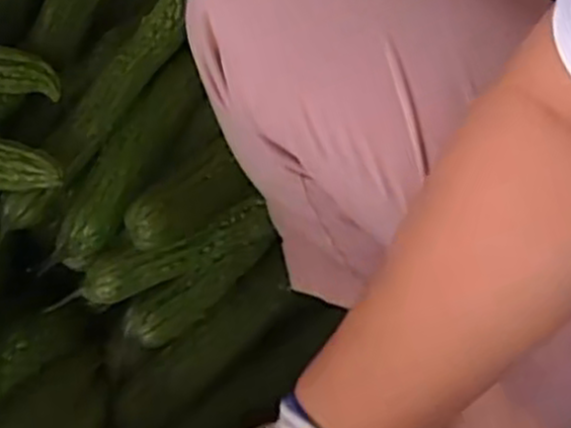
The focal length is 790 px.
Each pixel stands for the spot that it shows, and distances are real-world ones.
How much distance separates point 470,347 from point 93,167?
340mm

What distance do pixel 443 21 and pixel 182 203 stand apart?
0.228 metres

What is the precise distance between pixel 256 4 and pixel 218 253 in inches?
8.99

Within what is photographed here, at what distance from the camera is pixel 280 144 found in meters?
0.448

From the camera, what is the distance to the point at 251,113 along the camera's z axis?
45.2 cm

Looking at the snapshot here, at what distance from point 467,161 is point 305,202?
146 millimetres

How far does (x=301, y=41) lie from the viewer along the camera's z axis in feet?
1.453

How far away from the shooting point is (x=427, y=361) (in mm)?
348

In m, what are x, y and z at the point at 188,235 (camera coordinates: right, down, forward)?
(-0.074, 0.016, 0.595)

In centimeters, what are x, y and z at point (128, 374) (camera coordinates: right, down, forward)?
(-12.2, 12.1, 61.7)

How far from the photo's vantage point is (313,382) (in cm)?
36.3

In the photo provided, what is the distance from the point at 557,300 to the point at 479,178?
0.061 meters

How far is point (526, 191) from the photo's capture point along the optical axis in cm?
33.4

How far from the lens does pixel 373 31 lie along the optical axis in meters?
0.441

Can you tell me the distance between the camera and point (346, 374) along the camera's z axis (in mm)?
354

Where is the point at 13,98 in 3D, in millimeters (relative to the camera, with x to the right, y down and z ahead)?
(-211, -89, 584)

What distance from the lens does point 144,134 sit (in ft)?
1.983
